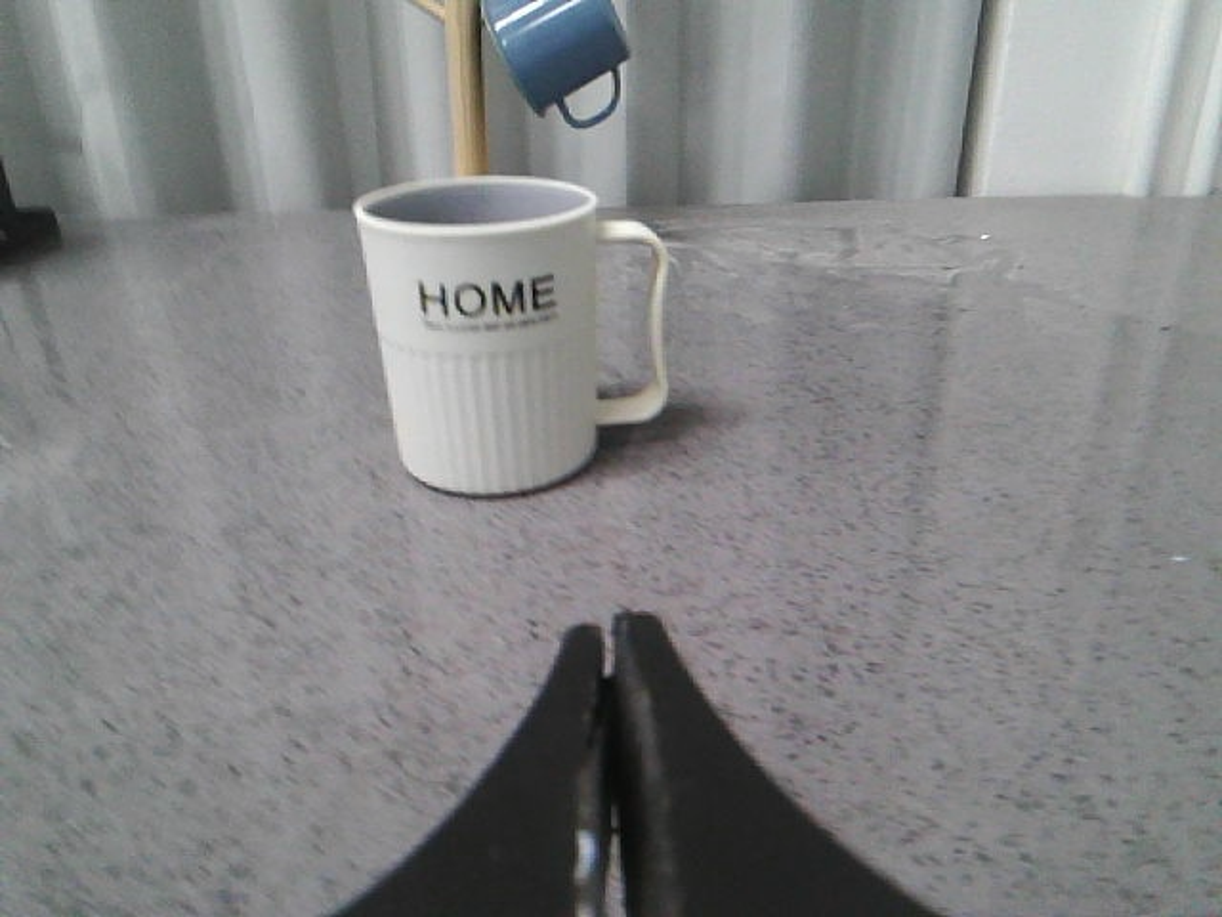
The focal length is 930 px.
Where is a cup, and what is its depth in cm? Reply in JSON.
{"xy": [478, 262], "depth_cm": 28.5}
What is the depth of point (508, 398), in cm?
31.1
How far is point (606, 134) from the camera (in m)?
0.713
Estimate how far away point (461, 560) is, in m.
0.292
